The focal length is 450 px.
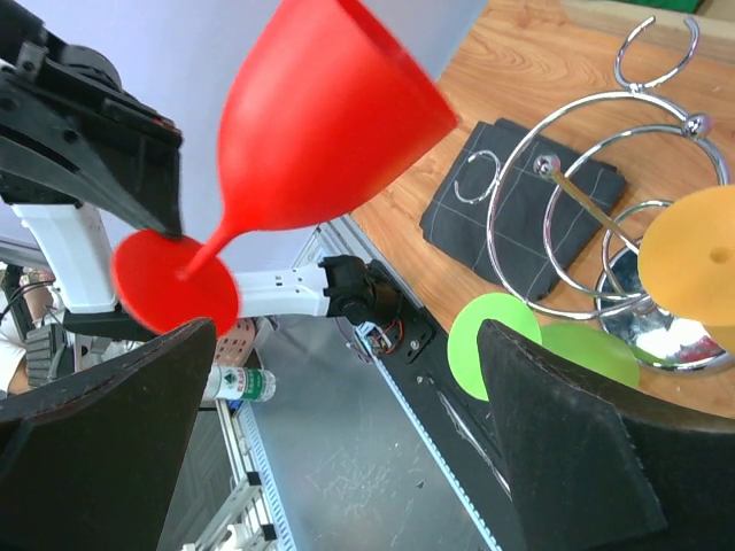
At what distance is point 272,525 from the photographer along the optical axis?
806 millimetres

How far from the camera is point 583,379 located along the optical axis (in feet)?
0.31

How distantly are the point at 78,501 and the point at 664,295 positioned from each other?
27.0cm

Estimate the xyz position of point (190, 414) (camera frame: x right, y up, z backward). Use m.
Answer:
(-0.052, -0.042, -0.132)

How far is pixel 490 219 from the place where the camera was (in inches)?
13.60

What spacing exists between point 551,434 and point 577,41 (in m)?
0.67

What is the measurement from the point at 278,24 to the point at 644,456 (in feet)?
0.54

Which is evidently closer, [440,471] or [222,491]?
[440,471]

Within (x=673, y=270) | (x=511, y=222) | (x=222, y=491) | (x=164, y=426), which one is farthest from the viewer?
(x=222, y=491)

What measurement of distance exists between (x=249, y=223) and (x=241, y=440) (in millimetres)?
864

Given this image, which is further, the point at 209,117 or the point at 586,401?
the point at 209,117

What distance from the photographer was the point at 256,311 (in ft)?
1.99

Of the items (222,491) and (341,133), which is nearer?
(341,133)

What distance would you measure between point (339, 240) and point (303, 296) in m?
0.30

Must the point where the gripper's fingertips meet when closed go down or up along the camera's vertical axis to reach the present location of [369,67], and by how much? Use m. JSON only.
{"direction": "up", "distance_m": 0.086}

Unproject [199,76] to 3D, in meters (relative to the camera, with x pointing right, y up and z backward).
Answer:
(-0.259, 0.309, -0.698)

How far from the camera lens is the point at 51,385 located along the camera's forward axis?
9.1 cm

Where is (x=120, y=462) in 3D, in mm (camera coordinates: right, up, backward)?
(-52, -40, -94)

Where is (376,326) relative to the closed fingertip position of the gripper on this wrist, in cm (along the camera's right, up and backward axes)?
(2.7, -7.2, -60.8)

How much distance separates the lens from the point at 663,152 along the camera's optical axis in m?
0.49

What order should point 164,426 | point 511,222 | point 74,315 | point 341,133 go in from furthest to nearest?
point 511,222 > point 74,315 > point 341,133 > point 164,426

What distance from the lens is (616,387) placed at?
0.295 ft

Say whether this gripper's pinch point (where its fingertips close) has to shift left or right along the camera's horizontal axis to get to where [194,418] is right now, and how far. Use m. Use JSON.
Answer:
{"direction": "left", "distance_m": 0.045}

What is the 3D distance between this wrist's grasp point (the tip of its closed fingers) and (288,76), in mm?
90

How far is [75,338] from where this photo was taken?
0.73 metres

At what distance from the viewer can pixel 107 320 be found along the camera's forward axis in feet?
1.66

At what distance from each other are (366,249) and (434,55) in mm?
382
